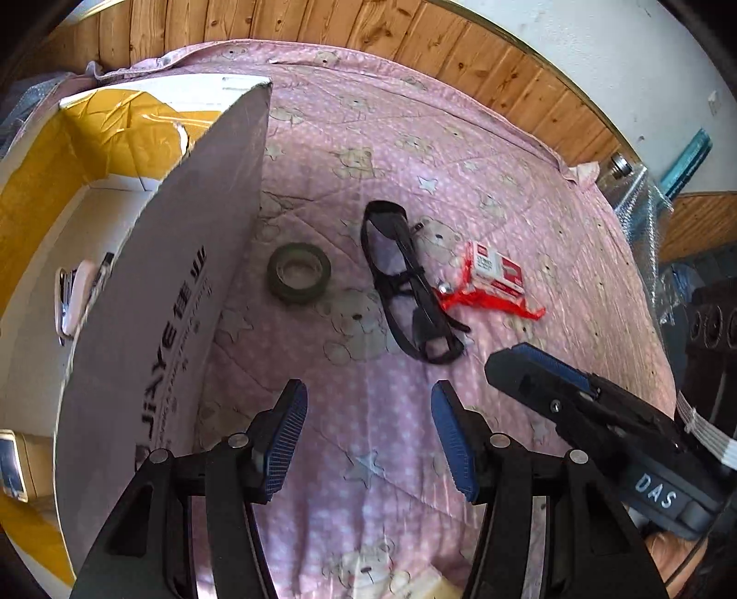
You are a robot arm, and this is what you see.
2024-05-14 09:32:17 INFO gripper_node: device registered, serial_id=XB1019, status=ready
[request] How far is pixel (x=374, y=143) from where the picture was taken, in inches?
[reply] 12.3 inches
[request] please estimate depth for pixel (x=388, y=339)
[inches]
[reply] 8.3 inches
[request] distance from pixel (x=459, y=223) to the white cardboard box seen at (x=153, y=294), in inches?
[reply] 11.7 inches
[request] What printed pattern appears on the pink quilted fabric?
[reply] The fabric is printed with teddy bears, stars and small pale dots.
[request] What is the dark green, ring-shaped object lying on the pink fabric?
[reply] A roll of tape
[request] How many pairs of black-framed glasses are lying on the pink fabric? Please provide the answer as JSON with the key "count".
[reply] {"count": 1}
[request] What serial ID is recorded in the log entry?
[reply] The recorded serial ID is XB1019.
